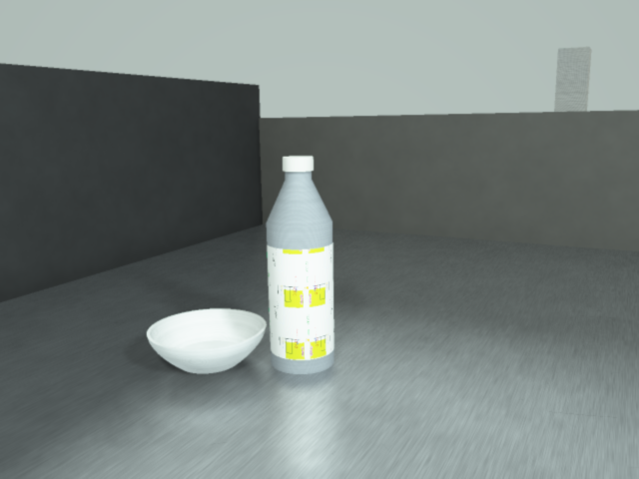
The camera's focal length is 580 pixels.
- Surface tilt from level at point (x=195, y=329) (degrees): 51
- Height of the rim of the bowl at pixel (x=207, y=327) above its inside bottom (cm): 2.9
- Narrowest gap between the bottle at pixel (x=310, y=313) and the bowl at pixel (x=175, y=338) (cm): 0.4
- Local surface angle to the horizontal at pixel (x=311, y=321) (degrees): 90
